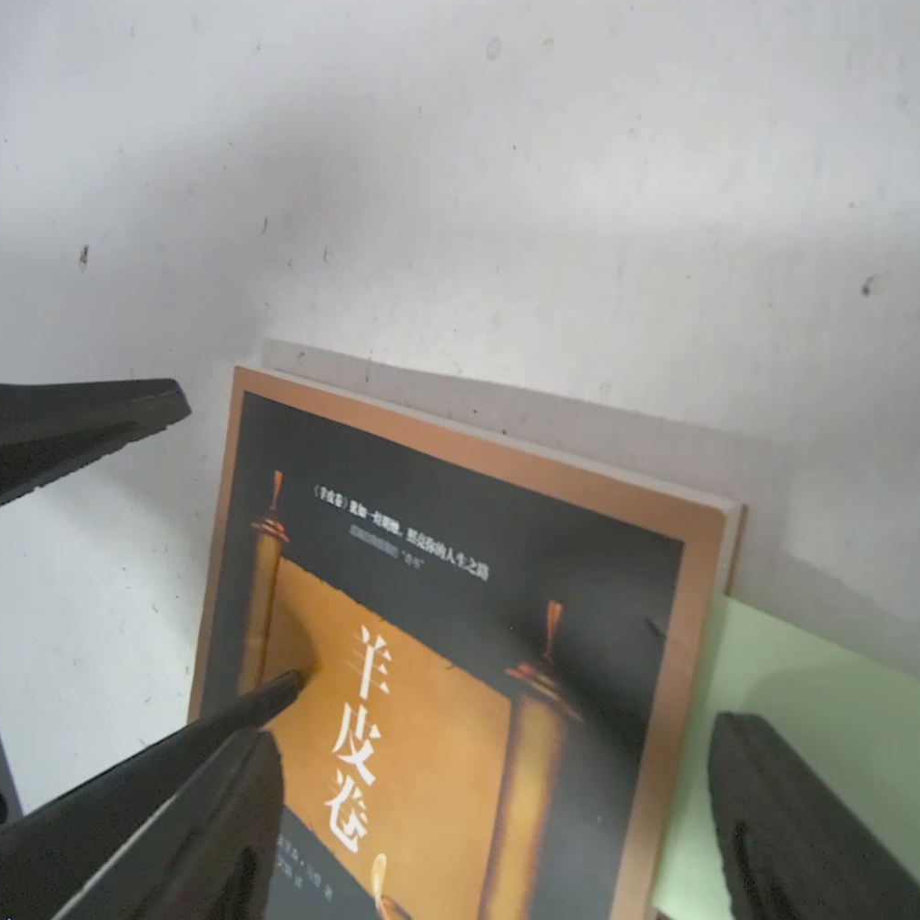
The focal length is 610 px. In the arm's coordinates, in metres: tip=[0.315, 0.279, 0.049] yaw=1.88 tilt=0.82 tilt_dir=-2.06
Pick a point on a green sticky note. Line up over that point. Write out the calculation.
Green sticky note: at (905, 773)
Spot straight below the gripper: (534, 672)
Gap right in the image ≈ 0.059 m
Gap up in the image ≈ -0.004 m
Image right, in the arm's axes = (cos(yaw), sin(yaw)) = (cos(1.88), sin(1.88)) = (-0.304, 0.953)
Image up, in the arm's axes = (-sin(yaw), cos(yaw)) = (-0.953, -0.304)
Move = gap right × image right + gap up × image up = 0.059 × (-0.304, 0.953) + (-0.004) × (-0.953, -0.304) = (-0.014, 0.057) m
Goal = tip + move = (0.315, 0.279) + (-0.014, 0.057) = (0.301, 0.336) m
Length of the move = √((-0.014)² + 0.057²) = 0.059 m
Lined up before the move (within 0.02 m)? 0.059 ≥ 0.02, so no
